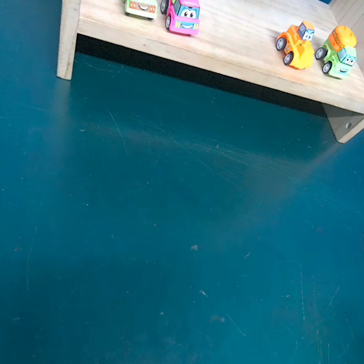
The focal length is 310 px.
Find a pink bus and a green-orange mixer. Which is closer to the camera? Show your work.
Pink bus: pixel (182, 1), depth ≈ 27.7 cm
Green-orange mixer: pixel (337, 53), depth ≈ 35.7 cm
Comparison: 27.7 < 35.7
Closer to the camera: pink bus
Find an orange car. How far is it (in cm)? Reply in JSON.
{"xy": [296, 45], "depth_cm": 33.7}
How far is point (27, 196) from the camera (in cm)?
24.5
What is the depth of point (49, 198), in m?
0.25
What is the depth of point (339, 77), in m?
0.37
